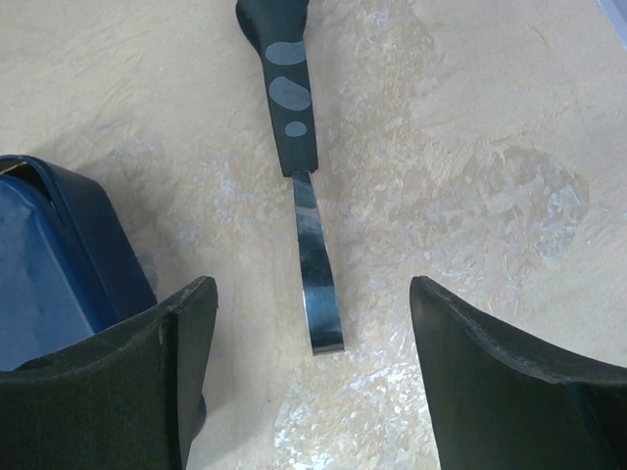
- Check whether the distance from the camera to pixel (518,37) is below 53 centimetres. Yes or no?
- yes
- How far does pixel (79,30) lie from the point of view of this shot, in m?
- Its depth is about 0.284 metres.
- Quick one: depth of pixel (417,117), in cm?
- Pixel (417,117) sits about 27.3 centimetres away.
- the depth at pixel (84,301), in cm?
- It's about 19.8 centimetres away.
